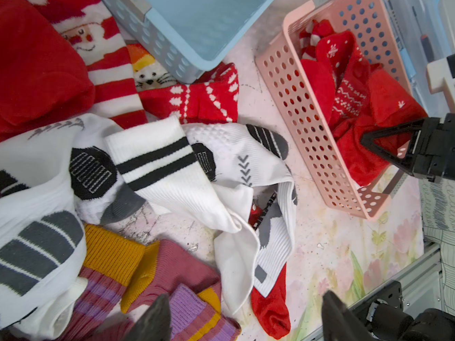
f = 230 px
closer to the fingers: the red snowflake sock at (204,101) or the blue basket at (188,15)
red snowflake sock
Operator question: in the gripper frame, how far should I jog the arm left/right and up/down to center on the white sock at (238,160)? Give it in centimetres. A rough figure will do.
left: 1 and down: 3
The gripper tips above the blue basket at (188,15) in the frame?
no
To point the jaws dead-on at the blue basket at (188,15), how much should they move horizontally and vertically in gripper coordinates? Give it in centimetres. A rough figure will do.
left: 7 and up: 12
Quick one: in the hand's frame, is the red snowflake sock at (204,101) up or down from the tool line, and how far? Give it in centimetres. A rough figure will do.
up: 4
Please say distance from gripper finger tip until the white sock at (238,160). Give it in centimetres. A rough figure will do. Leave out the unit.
21
